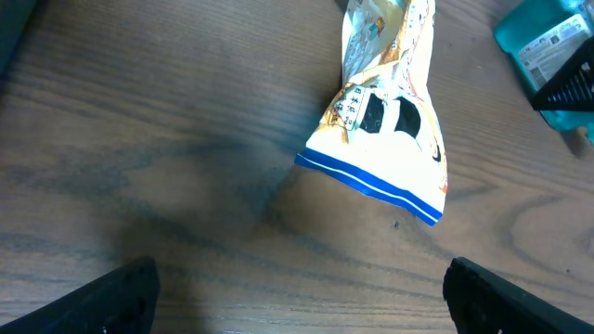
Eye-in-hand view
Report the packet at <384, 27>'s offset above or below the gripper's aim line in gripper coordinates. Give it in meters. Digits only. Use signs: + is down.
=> -0.068
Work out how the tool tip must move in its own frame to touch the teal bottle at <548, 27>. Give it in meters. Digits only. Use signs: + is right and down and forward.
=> (0.243, -0.067, 0.251)
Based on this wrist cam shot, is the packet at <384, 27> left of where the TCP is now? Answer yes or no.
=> no
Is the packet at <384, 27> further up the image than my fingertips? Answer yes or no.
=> yes
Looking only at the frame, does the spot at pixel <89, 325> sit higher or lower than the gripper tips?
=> lower
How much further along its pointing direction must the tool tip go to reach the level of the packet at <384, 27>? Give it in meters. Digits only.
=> 0.135
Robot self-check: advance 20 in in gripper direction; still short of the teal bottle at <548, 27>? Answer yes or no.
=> no
